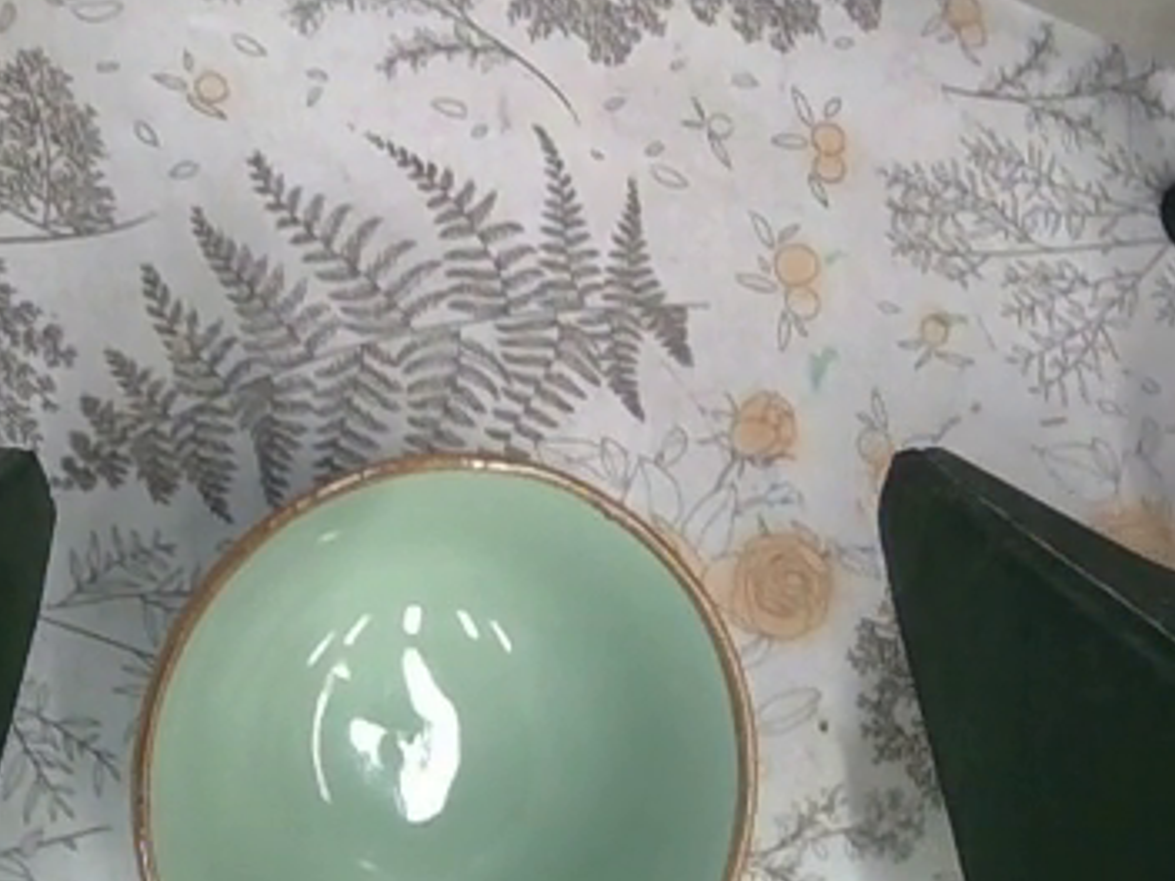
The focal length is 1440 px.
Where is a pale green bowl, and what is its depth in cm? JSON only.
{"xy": [442, 759], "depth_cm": 31.8}
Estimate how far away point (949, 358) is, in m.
0.384
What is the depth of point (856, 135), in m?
0.389
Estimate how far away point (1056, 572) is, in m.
0.105
